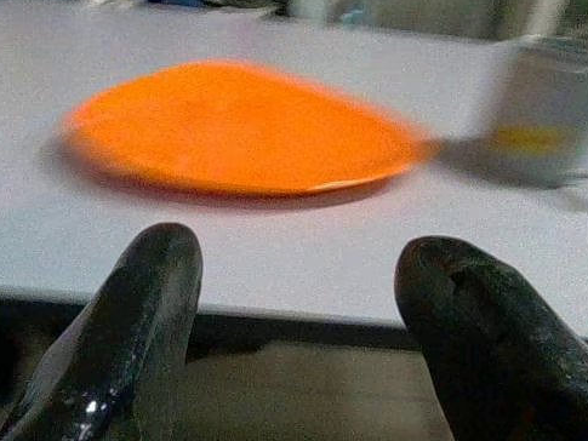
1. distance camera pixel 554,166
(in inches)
11.9in
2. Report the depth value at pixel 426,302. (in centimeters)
8.9cm
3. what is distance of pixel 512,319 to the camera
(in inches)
2.7in
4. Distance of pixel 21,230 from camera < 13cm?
no
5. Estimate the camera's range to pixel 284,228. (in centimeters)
22.9cm
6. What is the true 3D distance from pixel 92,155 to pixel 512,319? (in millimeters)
248mm
